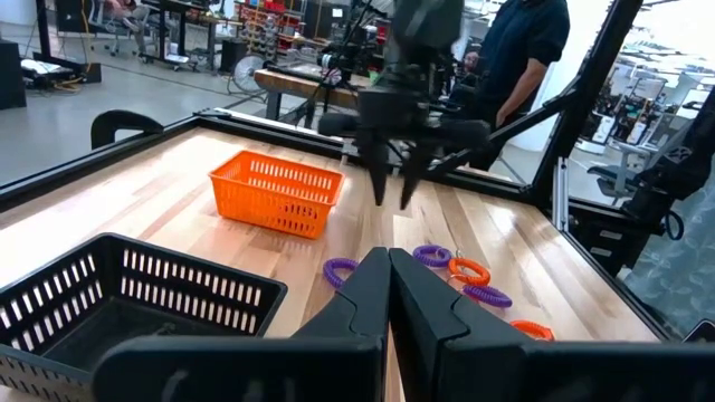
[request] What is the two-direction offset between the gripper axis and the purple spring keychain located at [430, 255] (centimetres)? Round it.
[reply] right by 8 centimetres, then down by 17 centimetres
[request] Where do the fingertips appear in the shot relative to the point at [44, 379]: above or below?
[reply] above
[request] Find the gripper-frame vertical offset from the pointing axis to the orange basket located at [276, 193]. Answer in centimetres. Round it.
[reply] down by 8 centimetres
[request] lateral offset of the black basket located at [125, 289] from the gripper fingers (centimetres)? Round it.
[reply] left by 20 centimetres
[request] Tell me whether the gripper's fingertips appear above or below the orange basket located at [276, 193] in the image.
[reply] below
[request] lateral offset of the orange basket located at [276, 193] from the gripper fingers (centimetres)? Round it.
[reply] left by 11 centimetres
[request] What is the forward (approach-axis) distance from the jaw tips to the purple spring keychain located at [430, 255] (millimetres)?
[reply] approximately 333 millimetres
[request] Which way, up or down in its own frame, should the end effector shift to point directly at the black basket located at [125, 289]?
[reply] down
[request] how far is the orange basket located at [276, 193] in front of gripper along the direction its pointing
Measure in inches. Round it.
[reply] approximately 12 inches
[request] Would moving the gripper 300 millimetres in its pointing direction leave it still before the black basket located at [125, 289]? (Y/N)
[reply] N
